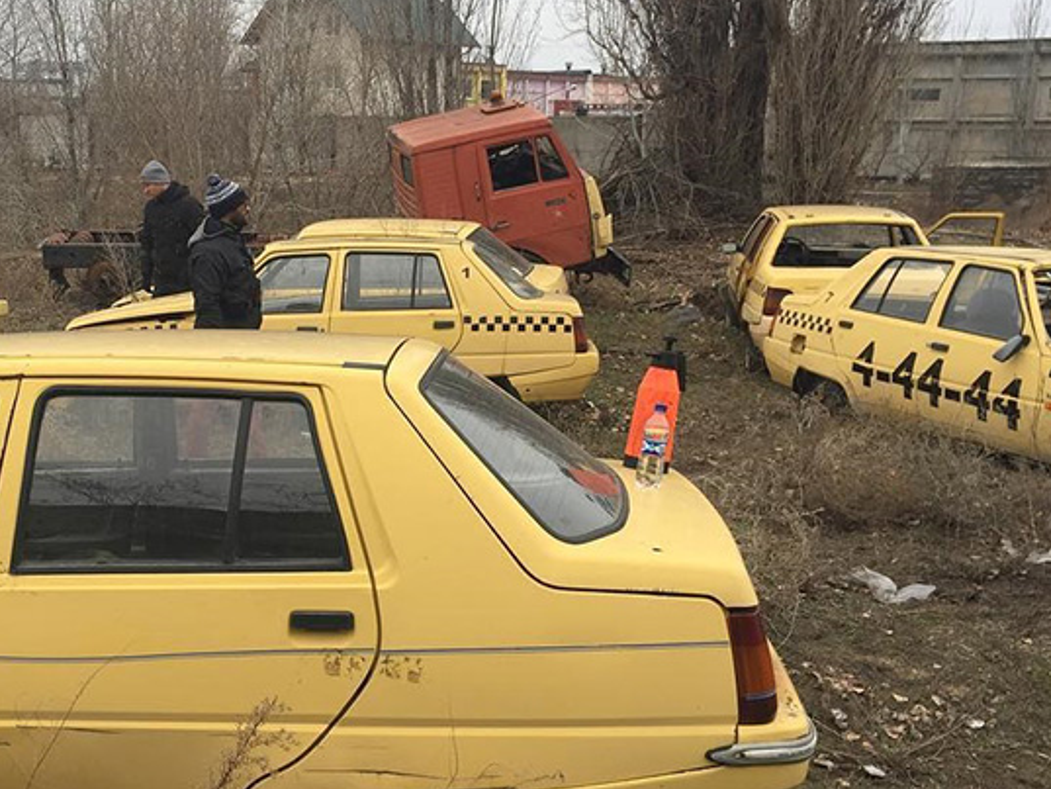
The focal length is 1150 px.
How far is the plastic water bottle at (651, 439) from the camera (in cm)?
421.1
